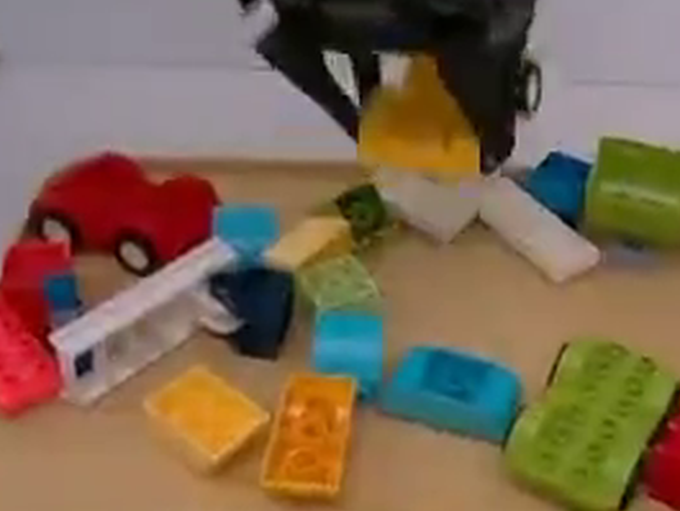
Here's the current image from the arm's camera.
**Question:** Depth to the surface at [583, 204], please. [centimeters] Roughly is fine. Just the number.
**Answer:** 58

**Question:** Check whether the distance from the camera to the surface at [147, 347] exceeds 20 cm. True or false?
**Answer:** True

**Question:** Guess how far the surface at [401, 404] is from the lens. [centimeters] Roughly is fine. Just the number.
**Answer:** 47

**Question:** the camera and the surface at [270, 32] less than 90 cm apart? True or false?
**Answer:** True

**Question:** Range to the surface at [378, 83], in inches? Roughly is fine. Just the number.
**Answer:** 18

